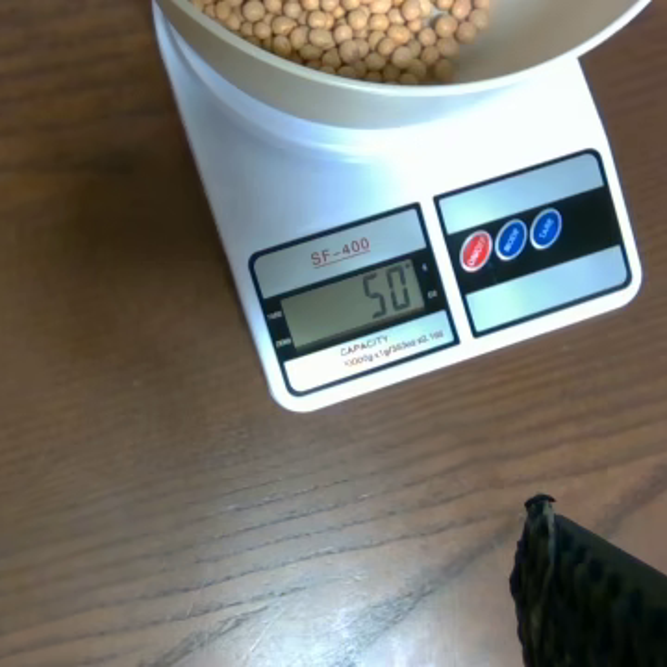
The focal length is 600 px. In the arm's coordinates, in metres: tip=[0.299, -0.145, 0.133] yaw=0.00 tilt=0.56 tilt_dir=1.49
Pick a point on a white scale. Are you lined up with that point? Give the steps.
White scale: at (430, 241)
Going straight down, the gripper lands at: (235, 458)
Offset right in the image ≈ 0.071 m
Offset up in the image ≈ 0.082 m
Image right, in the arm's axes = (cos(yaw), sin(yaw)) = (cos(0.00), sin(0.00)) = (1.000, 0.000)
Image up, in the arm's axes = (-sin(yaw), cos(yaw)) = (0.000, 1.000)
Move = offset right * image right + offset up * image up = 0.071 * (1.000, 0.000) + 0.082 * (0.000, 1.000) = (0.071, 0.082) m
New position = tip + move = (0.299, -0.145) + (0.071, 0.082) = (0.370, -0.063) m
Distance to move = sqrt(0.071^2 + 0.082^2) = 0.108 m
Lined up (within 0.02 m)? 0.108 >= 0.02, so no
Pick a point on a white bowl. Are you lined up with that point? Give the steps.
White bowl: at (339, 102)
Going straight down, the gripper lands at: (235, 458)
Offset right in the image ≈ 0.024 m
Offset up in the image ≈ 0.099 m
Image right, in the arm's axes = (cos(yaw), sin(yaw)) = (cos(0.00), sin(0.00)) = (1.000, 0.000)
Image up, in the arm's axes = (-sin(yaw), cos(yaw)) = (0.000, 1.000)
Move = offset right * image right + offset up * image up = 0.024 * (1.000, 0.000) + 0.099 * (0.000, 1.000) = (0.024, 0.099) m
New position = tip + move = (0.299, -0.145) + (0.024, 0.099) = (0.323, -0.046) m
Distance to move = sqrt(0.024^2 + 0.099^2) = 0.102 m
Lined up (within 0.02 m)? 0.102 >= 0.02, so no
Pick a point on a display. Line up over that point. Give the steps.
Display: at (373, 297)
Going straight down, the gripper lands at: (235, 458)
Offset right in the image ≈ 0.050 m
Offset up in the image ≈ 0.061 m
Image right, in the arm's axes = (cos(yaw), sin(yaw)) = (cos(0.00), sin(0.00)) = (1.000, 0.000)
Image up, in the arm's axes = (-sin(yaw), cos(yaw)) = (0.000, 1.000)
Move = offset right * image right + offset up * image up = 0.050 * (1.000, 0.000) + 0.061 * (0.000, 1.000) = (0.050, 0.061) m
New position = tip + move = (0.299, -0.145) + (0.050, 0.061) = (0.349, -0.084) m
Distance to move = sqrt(0.050^2 + 0.061^2) = 0.079 m
Lined up to begin with (within 0.02 m)? 0.079 >= 0.02, so no
